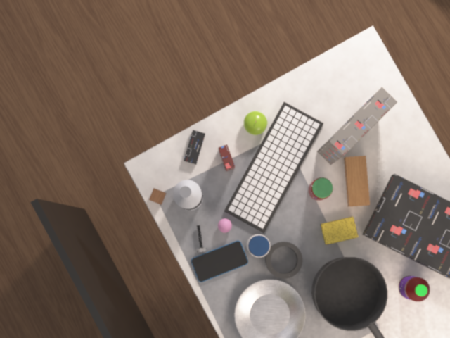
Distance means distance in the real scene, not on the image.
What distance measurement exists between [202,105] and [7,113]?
0.710 m

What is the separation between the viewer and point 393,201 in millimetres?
2644

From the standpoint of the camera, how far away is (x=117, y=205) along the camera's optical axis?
3.403m

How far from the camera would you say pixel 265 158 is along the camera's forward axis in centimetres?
269.0

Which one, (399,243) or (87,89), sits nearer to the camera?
(399,243)

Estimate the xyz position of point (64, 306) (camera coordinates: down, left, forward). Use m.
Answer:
(0.492, 0.575, 3.377)

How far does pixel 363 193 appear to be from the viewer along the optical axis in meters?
2.664

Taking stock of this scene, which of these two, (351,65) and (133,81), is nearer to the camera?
(351,65)

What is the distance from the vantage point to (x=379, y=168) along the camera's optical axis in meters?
2.705

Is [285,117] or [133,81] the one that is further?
[133,81]

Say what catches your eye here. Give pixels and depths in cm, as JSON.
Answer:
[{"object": "jar", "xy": [320, 189], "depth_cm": 257.9}, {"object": "block", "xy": [356, 181], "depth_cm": 266.6}]

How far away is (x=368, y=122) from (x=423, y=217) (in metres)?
0.390

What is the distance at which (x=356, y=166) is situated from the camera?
2670mm

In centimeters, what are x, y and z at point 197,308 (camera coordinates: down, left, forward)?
(49.9, 9.7, 337.6)

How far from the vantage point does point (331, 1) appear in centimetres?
345.8

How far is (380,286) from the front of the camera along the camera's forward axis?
2.651 m

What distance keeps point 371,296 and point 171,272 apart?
93.6cm

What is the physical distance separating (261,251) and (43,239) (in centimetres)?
113.2
